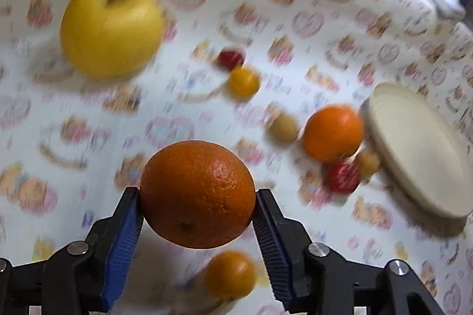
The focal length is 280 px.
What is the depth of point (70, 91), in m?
0.220
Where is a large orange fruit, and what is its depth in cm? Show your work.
Pixel: (197, 193)
Endpoints: (139, 194), (254, 194)
Size in pixels = 254 - 139 = 115 px
Physical size ≈ 4.5 cm
Distance = focal length · physical size / size in pixels = 280 · 4.5 / 115 = 11.0 cm
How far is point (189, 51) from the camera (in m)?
0.285
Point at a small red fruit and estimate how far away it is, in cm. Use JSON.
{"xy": [344, 176], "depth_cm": 19.4}
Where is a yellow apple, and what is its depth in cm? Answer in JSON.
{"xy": [113, 22], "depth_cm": 19.0}
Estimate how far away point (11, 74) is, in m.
0.219
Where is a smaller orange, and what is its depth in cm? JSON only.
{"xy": [231, 270], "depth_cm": 12.7}
